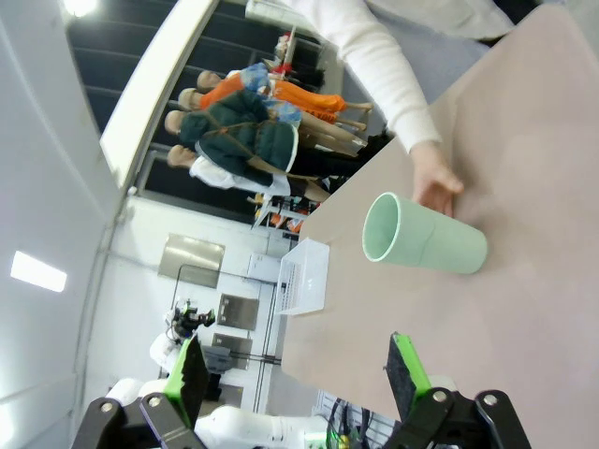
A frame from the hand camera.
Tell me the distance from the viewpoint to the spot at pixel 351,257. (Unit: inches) 33.3 in
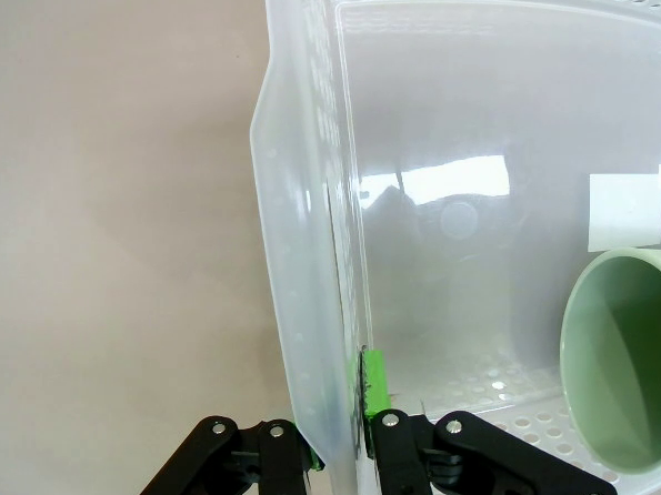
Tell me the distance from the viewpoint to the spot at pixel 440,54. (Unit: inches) 5.8 in
